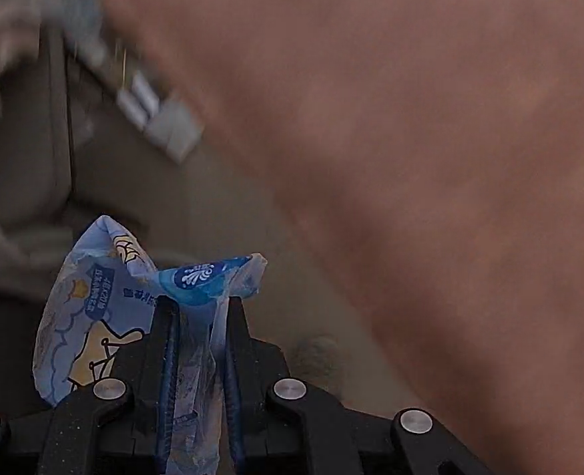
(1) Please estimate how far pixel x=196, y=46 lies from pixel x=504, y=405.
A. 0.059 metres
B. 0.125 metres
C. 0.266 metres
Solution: C
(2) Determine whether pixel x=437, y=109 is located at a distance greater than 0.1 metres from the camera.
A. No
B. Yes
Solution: B
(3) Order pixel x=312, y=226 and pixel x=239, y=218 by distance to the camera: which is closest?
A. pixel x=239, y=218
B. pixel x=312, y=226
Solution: B
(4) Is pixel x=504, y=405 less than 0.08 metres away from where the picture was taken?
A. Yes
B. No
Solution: B
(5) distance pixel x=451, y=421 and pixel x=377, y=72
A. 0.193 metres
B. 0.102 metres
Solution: A
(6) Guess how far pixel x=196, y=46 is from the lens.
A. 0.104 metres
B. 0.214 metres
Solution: B
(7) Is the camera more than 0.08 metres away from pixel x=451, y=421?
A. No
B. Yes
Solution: B
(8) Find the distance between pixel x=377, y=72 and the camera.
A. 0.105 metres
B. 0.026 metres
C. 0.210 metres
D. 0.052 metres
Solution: C
